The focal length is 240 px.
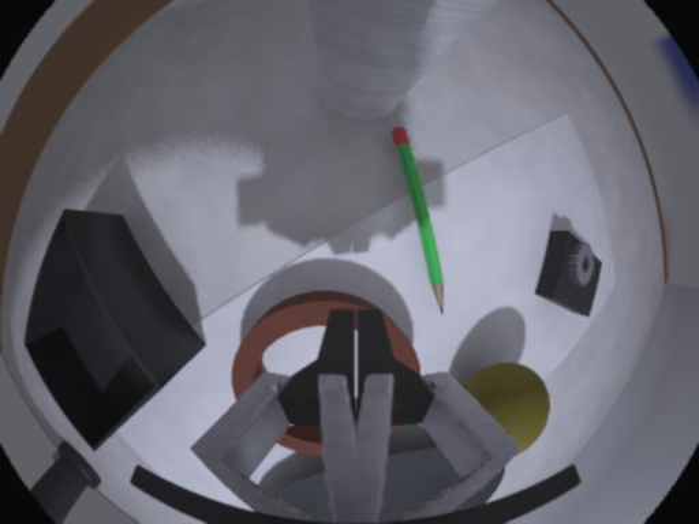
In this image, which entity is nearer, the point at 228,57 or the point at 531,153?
the point at 228,57

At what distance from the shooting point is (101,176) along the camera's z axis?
0.105 metres

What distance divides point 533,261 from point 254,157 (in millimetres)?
199

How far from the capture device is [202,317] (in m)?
0.124

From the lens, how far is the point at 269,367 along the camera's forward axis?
130 millimetres

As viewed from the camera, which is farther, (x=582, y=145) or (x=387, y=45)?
(x=582, y=145)

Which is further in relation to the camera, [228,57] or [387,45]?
[228,57]

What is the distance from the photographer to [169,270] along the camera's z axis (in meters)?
0.119

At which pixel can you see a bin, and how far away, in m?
(127, 311), 0.080 m

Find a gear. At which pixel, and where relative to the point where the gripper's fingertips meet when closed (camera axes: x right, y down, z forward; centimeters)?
(576, 264), offset (15.7, -2.2, 3.3)

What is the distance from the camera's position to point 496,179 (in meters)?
0.137

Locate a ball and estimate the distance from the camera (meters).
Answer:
(512,400), 0.094 meters

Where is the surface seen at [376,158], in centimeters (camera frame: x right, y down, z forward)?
(1.5, -5.8, 12.8)

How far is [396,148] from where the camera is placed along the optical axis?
12.9 cm

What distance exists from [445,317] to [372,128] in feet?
0.396

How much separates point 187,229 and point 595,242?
346mm

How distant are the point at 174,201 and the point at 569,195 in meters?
0.301

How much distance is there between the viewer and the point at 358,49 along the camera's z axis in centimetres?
6.2

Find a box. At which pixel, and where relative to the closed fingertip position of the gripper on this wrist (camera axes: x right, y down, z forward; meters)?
[560, 277], offset (0.146, -0.012, 0.041)

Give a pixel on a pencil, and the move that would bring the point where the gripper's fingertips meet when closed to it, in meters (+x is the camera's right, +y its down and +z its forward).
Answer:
(421, 213), offset (0.036, -0.049, 0.038)

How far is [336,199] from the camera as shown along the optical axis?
0.128m

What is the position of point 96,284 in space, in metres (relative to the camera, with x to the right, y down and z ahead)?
(-0.115, 0.010, 0.068)
